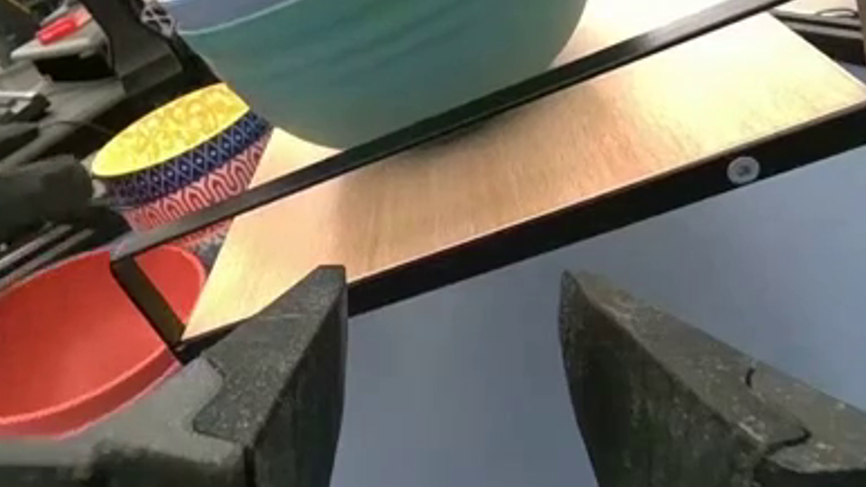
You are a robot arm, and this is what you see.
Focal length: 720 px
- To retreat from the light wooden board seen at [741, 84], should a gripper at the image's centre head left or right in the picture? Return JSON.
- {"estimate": "left"}
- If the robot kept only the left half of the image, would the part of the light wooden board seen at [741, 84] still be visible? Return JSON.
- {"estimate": "no"}
